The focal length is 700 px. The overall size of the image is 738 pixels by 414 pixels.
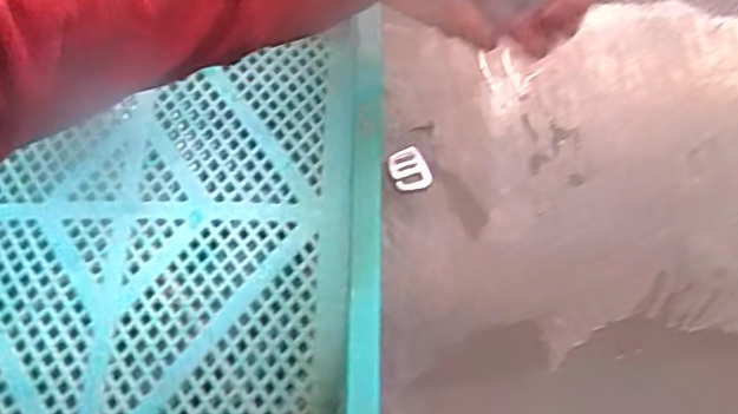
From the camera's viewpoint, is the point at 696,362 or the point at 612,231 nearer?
the point at 696,362

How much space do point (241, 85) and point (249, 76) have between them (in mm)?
12

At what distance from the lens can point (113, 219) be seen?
511 mm

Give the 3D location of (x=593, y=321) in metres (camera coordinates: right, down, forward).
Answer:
(0.150, 0.077, 0.470)

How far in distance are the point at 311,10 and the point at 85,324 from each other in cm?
27.0

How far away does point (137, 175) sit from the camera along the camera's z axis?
52.7cm

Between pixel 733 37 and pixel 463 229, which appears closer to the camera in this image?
pixel 463 229

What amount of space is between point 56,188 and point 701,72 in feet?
1.662

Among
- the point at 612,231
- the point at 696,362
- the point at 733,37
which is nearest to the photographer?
the point at 696,362

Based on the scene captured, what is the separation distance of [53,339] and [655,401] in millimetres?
395

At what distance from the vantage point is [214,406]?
0.452 meters

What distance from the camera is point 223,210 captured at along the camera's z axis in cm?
51.2

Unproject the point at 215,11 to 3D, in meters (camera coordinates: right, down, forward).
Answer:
(-0.070, -0.089, 0.320)

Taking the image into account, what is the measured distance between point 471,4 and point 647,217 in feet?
0.725

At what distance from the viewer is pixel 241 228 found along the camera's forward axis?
505 millimetres

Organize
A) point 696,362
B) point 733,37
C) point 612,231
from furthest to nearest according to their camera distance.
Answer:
point 733,37 > point 612,231 > point 696,362

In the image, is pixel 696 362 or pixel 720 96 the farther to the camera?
pixel 720 96

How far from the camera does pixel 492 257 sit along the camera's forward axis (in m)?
0.496

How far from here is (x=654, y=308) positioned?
47.1 centimetres

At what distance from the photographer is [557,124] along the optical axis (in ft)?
1.795

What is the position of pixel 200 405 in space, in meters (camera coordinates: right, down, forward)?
(-0.109, 0.128, 0.452)

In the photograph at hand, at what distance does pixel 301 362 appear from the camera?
0.464 meters

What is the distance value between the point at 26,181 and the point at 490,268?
13.79 inches
